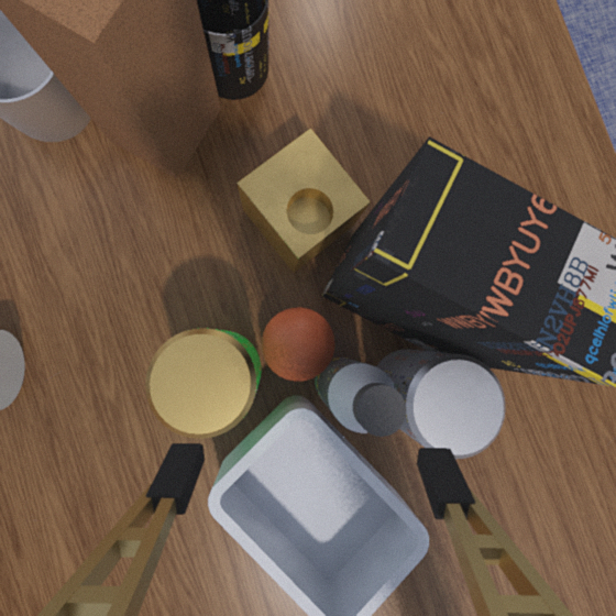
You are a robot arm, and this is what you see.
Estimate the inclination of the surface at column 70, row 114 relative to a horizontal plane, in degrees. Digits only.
87
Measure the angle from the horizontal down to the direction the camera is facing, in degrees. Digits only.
84
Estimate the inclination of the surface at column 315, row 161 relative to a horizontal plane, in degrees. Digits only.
0
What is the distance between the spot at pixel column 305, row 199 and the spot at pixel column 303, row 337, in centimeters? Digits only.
12
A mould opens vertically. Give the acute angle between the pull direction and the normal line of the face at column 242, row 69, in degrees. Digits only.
89
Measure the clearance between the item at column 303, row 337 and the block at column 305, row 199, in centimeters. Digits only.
4
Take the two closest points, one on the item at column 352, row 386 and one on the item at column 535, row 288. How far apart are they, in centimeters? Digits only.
4
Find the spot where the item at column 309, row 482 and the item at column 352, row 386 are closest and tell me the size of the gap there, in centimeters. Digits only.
1
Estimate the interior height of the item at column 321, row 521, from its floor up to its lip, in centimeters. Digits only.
6
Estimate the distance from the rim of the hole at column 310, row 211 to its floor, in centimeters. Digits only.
2
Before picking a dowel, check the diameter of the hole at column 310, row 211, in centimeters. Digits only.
4
